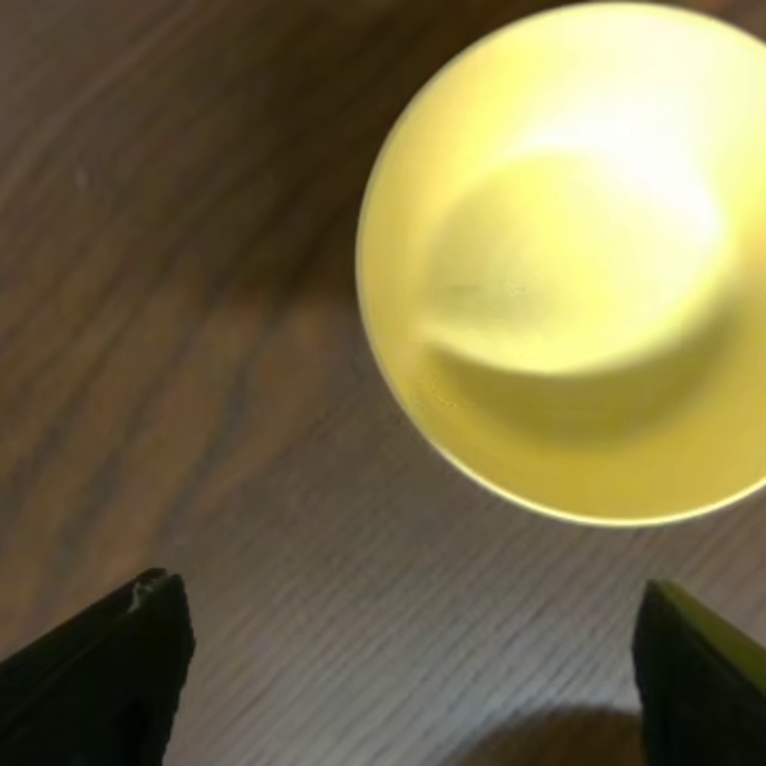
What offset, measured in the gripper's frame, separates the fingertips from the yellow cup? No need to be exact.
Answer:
64 millimeters to the right; 19 millimeters up; 125 millimeters forward
